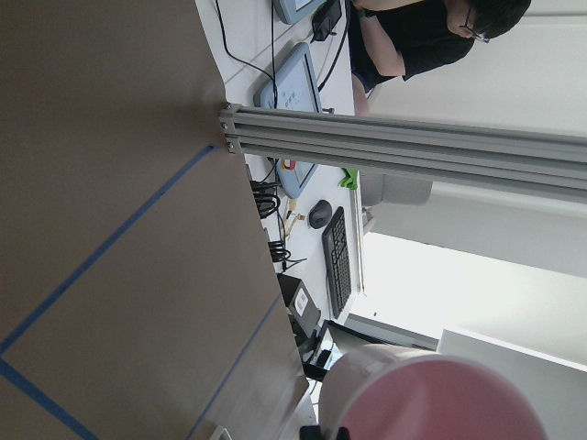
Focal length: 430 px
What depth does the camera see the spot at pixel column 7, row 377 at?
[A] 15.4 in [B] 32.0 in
A
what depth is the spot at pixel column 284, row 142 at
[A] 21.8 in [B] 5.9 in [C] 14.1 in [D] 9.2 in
A
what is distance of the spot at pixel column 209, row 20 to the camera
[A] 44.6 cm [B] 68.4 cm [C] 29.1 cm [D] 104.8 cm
B
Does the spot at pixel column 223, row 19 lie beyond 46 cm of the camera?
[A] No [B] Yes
B
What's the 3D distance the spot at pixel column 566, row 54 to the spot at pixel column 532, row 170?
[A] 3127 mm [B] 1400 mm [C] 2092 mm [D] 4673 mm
C
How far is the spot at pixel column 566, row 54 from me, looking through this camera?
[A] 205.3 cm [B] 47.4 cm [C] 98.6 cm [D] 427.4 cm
A
